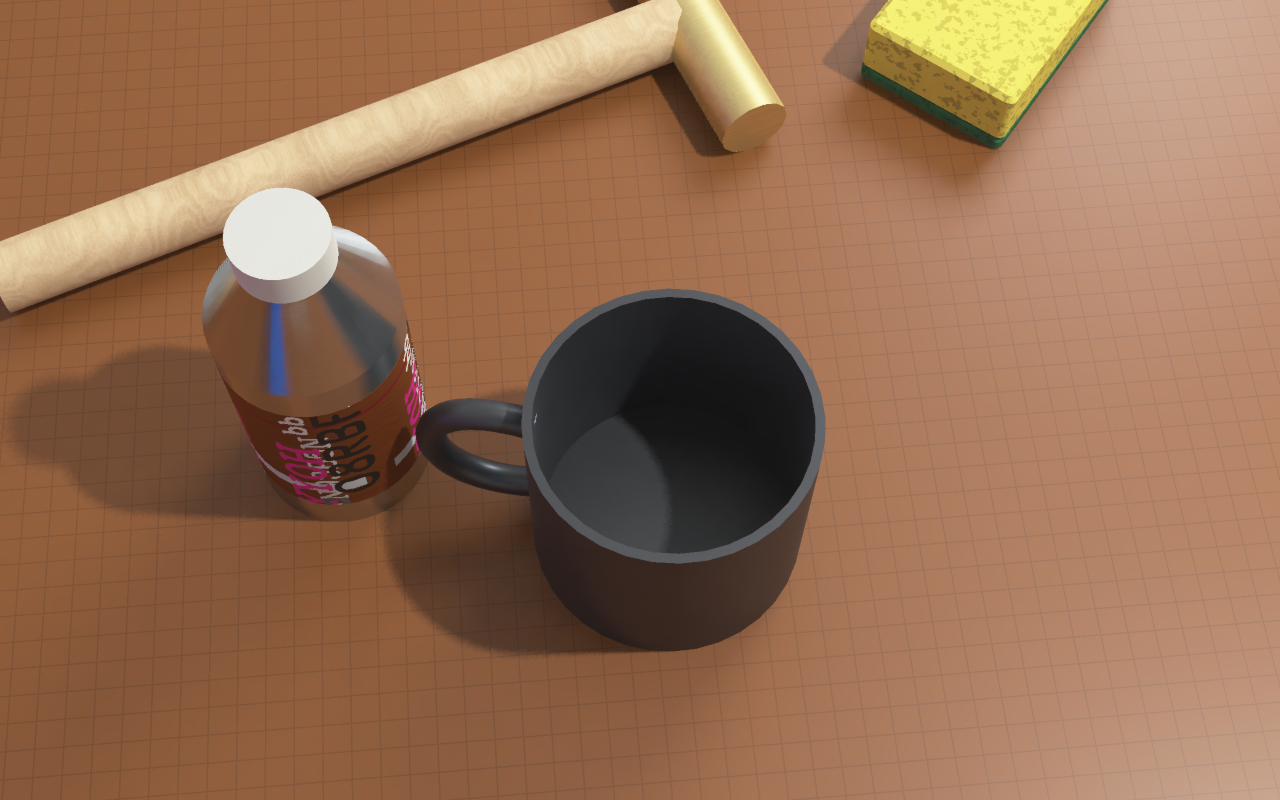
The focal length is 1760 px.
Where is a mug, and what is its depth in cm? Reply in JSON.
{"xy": [657, 464], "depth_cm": 60.5}
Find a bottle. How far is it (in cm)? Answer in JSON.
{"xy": [316, 357], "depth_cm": 50.7}
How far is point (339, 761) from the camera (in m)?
0.562
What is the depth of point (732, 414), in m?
0.606
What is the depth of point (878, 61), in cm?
66.9
